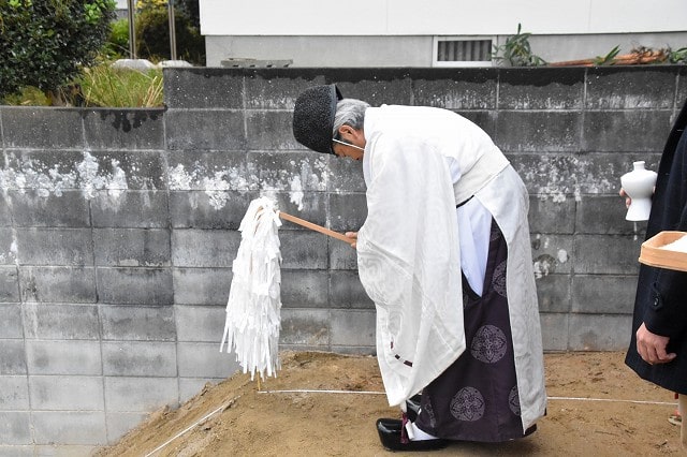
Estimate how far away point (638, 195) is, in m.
2.701
